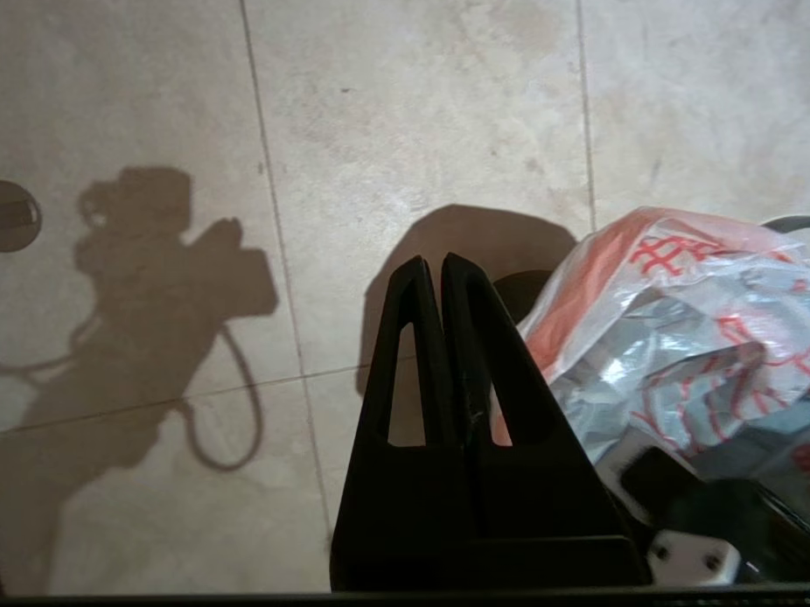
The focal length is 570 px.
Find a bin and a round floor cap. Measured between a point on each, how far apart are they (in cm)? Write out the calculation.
Bin: pixel (520, 290), depth ≈ 56.1 cm
Round floor cap: pixel (0, 216), depth ≈ 47.4 cm
Difference across the image ≈ 46.1 cm
Depth difference = 56.1 - 47.4 = 8.7 cm
Straight-line distance = √(difference across the image² + depth difference²) = √(46.1² + 8.7²) = 46.9 cm
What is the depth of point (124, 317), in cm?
50.6
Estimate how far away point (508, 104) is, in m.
0.538
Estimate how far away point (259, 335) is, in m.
0.529
